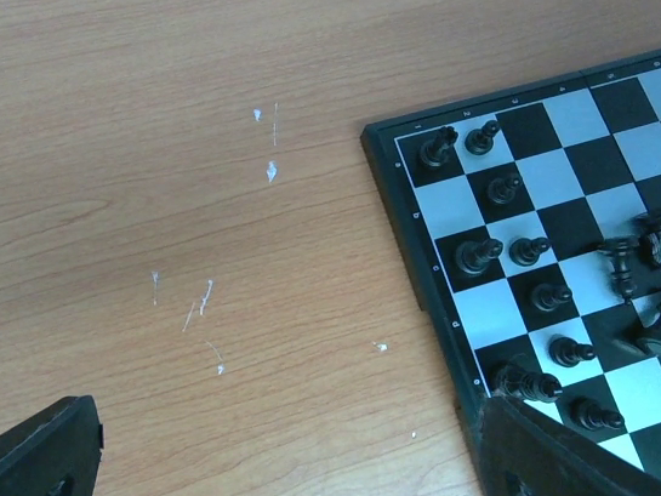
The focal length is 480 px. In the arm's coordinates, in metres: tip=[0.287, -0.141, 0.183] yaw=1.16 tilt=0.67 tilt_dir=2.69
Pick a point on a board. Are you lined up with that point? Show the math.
Board: at (588, 137)
Going straight down, the gripper lands at: (279, 390)
Gap right in the picture ~ 0.184 m
Gap up in the picture ~ 0.146 m
Picture right, in the arm's axes = (cos(yaw), sin(yaw)) = (cos(1.16), sin(1.16)) = (0.399, 0.917)
Picture up, in the arm's axes = (-sin(yaw), cos(yaw)) = (-0.917, 0.399)
Move = gap right * picture right + gap up * picture up = 0.184 * (0.399, 0.917) + 0.146 * (-0.917, 0.399) = (-0.060, 0.227) m
Goal = tip + move = (0.287, -0.141) + (-0.060, 0.227) = (0.227, 0.086) m
Length of the move = sqrt((-0.060)**2 + 0.227**2) = 0.235 m
Lined up (within 0.02 m)? 0.235 >= 0.02, so no
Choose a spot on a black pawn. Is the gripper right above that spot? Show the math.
Black pawn: at (478, 142)
Going straight down, the gripper lands at: (279, 390)
Gap right in the picture ~ 0.113 m
Gap up in the picture ~ 0.138 m
Picture right, in the arm's axes = (cos(yaw), sin(yaw)) = (cos(1.16), sin(1.16)) = (0.399, 0.917)
Picture up, in the arm's axes = (-sin(yaw), cos(yaw)) = (-0.917, 0.399)
Move = gap right * picture right + gap up * picture up = 0.113 * (0.399, 0.917) + 0.138 * (-0.917, 0.399) = (-0.081, 0.159) m
Goal = tip + move = (0.287, -0.141) + (-0.081, 0.159) = (0.206, 0.018) m
Length of the move = sqrt((-0.081)**2 + 0.159**2) = 0.178 m
Lined up (within 0.02 m)? 0.178 >= 0.02, so no
